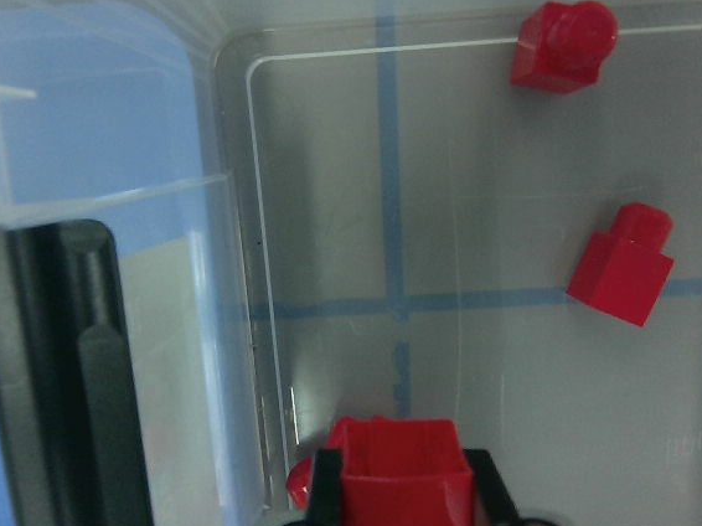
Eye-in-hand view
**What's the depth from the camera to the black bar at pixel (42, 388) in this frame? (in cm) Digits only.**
14.6

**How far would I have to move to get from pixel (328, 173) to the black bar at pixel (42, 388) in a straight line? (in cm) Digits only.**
18.8

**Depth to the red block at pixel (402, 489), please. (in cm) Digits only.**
12.8

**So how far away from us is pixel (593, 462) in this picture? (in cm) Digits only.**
33.1

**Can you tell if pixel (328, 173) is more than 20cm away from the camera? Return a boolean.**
true

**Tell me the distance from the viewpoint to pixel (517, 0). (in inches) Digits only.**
11.2

